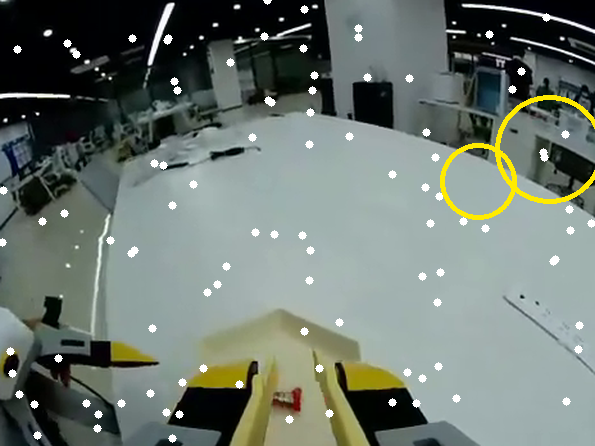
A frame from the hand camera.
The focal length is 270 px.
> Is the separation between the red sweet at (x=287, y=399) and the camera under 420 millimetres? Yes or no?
Yes.
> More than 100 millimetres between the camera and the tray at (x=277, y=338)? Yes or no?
Yes.
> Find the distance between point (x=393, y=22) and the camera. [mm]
About 1964 millimetres.
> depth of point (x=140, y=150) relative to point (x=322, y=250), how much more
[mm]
About 4224 millimetres.
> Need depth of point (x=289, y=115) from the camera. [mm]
About 1668 millimetres.
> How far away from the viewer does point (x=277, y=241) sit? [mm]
About 529 millimetres.
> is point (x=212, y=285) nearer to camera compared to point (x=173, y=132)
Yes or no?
Yes.
